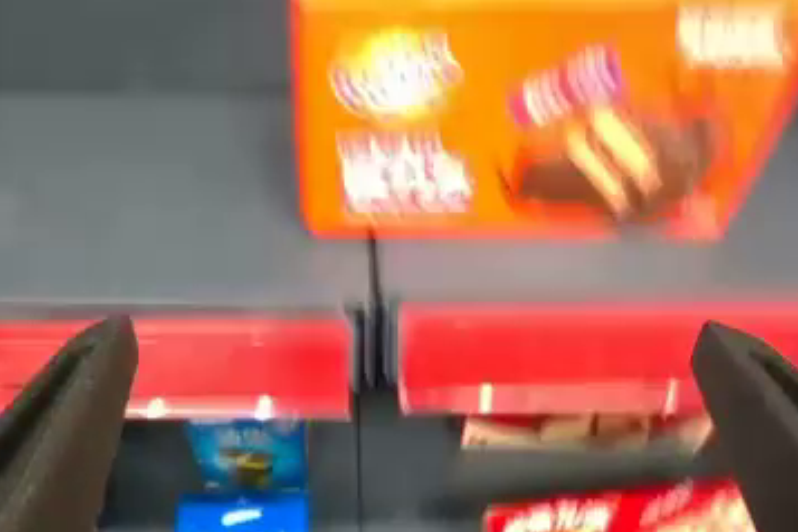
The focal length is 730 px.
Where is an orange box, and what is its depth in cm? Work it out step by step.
Pixel: (542, 97)
Edges: (296, 100), (794, 100)
Span in the image = 794 - 296 = 498 px
Physical span ~ 19.0 cm
Depth = focal length * physical span / span in the image = 730 * 19.0 / 498 = 27.9 cm
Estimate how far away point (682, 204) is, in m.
0.312
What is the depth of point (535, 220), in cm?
32.2
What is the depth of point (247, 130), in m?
0.366
